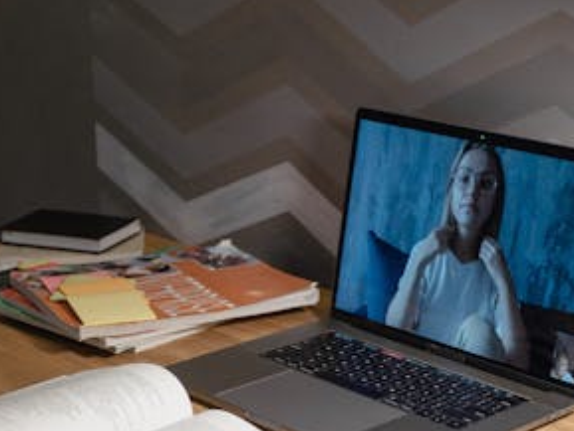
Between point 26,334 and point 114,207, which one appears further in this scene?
point 114,207

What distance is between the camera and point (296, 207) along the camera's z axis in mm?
1791

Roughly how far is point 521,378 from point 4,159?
98 cm

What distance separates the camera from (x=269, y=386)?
1.37 m

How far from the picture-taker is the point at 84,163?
210cm

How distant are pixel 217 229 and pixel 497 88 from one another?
0.57 m

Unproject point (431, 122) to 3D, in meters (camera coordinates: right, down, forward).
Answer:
(0.17, -0.11, 1.48)

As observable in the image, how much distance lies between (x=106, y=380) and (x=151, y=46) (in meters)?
0.78

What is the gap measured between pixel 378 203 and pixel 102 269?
0.40 meters

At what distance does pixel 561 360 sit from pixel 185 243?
31.8 inches

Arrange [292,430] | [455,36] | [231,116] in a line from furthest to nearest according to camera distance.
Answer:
[231,116], [455,36], [292,430]

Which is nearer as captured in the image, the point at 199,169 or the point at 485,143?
the point at 485,143

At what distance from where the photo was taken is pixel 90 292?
1.59m

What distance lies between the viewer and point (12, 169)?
6.69 feet

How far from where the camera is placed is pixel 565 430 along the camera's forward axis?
50.0 inches

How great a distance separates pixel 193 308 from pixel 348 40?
0.40m

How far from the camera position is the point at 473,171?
1.41 metres

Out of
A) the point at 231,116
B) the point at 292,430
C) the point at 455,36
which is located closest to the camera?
the point at 292,430

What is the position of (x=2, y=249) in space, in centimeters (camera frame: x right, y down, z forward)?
(-38, 5, 181)

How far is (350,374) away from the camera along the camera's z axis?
140cm

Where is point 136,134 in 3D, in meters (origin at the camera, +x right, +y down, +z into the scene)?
(-0.23, -0.12, 2.03)

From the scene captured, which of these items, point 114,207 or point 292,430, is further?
point 114,207

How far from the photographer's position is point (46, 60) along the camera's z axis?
204 centimetres
